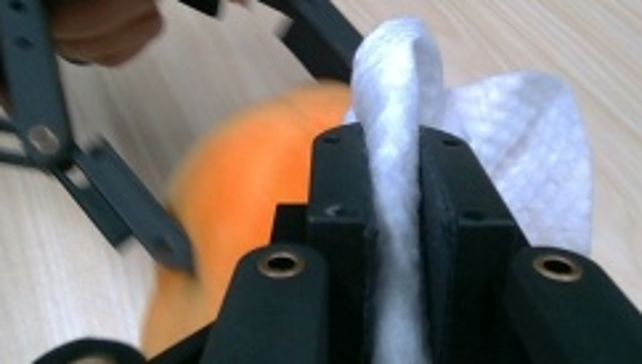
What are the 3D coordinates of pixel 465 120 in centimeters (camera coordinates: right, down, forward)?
(3.4, -1.4, 13.3)

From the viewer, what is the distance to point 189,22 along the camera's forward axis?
32.6 centimetres

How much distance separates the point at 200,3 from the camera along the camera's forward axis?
194mm

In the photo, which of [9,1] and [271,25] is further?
[271,25]

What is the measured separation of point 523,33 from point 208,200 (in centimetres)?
24.5

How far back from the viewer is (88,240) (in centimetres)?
24.8

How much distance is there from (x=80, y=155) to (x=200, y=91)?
0.549 ft

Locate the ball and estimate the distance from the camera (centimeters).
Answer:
(232, 184), 12.0 centimeters

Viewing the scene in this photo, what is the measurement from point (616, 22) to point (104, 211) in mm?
294

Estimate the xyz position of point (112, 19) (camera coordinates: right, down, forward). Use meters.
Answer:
(-0.066, -0.052, 0.181)

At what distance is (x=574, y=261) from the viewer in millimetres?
68

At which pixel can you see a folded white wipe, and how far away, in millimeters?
(521, 142), 129 millimeters

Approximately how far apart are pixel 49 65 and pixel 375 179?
0.09 meters

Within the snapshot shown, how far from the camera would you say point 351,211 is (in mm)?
76

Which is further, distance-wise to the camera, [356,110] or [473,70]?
[473,70]

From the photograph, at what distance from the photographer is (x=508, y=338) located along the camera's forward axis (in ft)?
0.23

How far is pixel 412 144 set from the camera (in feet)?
0.32

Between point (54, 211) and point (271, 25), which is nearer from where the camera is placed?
point (54, 211)

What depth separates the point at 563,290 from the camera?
0.06 m
